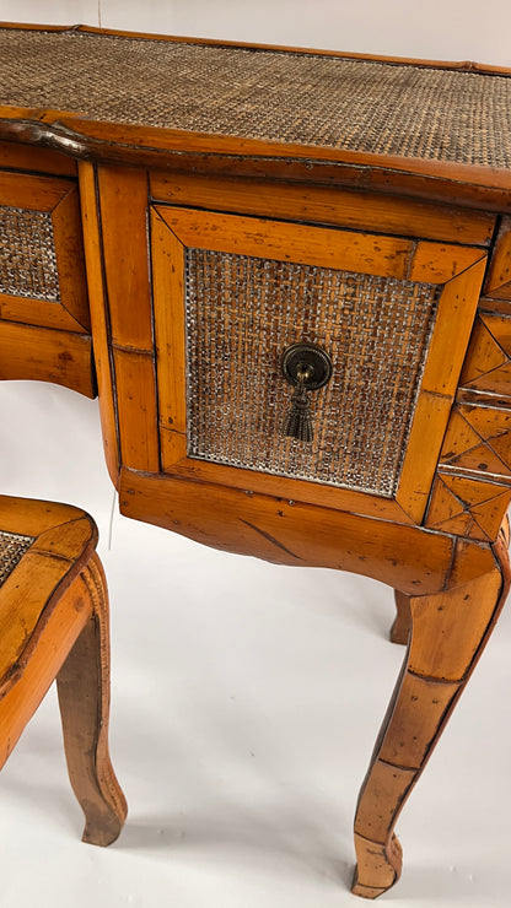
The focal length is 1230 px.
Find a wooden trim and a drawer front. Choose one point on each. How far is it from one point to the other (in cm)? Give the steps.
Wooden trim: pixel (300, 534), depth ≈ 115.3 cm
Drawer front: pixel (324, 308), depth ≈ 102.5 cm
Offset across the image ≈ 19.8 cm
Depth offset = 115.3 - 102.5 = 12.8 cm
Distance = √(offset across the image² + depth offset²) = √(19.8² + 12.8²) = 23.6 cm
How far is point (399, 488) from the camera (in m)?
1.094
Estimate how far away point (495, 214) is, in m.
0.945
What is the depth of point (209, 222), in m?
1.013
